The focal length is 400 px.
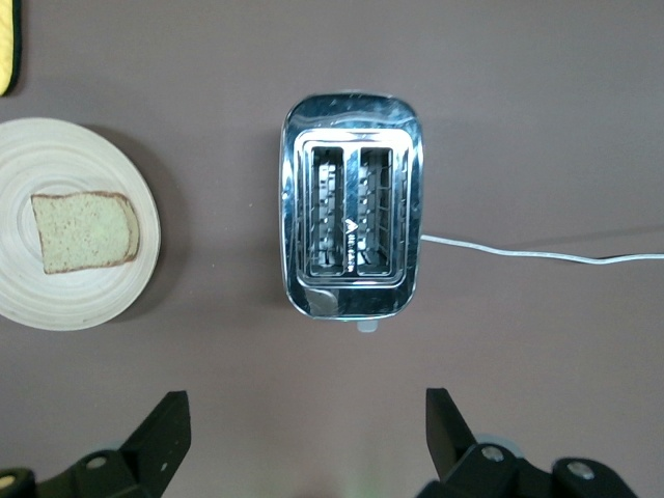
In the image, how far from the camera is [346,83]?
1.923 ft

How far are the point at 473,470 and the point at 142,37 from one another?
2.187ft

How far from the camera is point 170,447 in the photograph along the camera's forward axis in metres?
0.13

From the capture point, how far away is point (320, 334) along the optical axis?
0.65 meters

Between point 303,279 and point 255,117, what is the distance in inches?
11.05

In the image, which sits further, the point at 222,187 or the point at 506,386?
the point at 506,386

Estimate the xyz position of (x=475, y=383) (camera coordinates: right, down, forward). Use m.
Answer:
(0.236, 0.222, 0.667)

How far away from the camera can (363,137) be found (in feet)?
1.39

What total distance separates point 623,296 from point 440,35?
0.51m

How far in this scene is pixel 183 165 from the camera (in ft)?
1.96

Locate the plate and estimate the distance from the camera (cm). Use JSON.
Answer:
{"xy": [73, 300], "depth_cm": 59.6}

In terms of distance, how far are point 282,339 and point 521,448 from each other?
0.46 meters

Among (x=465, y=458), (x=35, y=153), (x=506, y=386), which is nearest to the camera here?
(x=465, y=458)

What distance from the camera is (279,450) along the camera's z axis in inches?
26.55

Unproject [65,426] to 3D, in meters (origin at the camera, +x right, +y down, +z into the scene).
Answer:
(-0.442, 0.291, 0.655)

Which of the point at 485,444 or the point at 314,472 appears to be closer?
the point at 485,444

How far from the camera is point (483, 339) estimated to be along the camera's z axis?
0.66 m

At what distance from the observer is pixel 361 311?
0.46 m
